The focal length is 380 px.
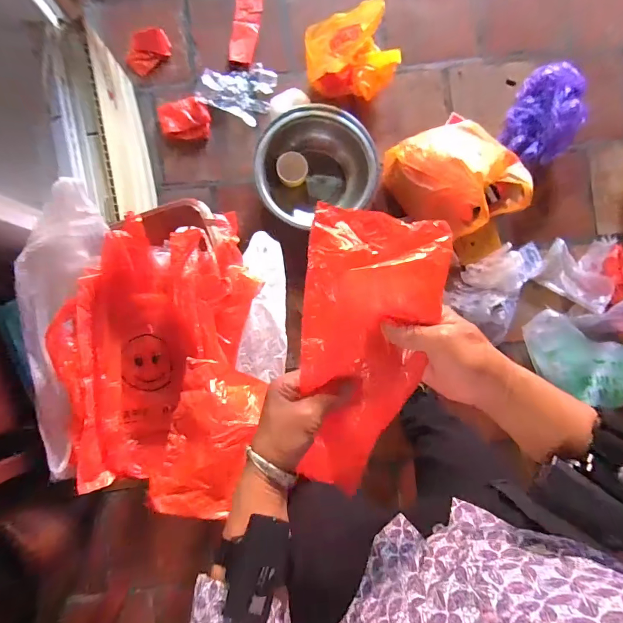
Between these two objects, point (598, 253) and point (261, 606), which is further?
point (598, 253)

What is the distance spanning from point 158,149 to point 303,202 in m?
0.50

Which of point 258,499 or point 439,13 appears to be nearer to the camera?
point 258,499

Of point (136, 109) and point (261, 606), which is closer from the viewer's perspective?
point (261, 606)

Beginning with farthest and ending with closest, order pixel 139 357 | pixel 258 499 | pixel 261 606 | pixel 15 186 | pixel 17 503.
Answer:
pixel 17 503 → pixel 15 186 → pixel 139 357 → pixel 258 499 → pixel 261 606

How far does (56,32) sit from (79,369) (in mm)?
820

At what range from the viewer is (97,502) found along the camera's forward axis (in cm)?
110.2

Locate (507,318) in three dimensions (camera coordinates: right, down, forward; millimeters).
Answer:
(603, 23, 1156)

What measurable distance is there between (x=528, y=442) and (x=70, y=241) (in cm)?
76.1

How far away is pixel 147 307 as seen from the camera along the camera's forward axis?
2.231 ft

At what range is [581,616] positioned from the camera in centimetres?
19.5

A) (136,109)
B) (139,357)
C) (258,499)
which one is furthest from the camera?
(136,109)

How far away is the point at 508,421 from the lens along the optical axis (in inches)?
13.11

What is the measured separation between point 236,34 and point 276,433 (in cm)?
133.4

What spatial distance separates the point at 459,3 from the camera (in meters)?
1.27

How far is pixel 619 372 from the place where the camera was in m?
1.06

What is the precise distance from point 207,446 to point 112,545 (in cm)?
77.7

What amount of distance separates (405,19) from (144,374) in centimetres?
142.8

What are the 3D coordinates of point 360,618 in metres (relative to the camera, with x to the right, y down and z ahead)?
(0.042, 0.263, 0.322)

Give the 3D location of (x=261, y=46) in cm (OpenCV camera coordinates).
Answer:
(-16.4, -86.6, 122.8)

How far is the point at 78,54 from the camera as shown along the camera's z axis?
895mm

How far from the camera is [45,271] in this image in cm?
66.0

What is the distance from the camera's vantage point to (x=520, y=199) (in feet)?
3.62
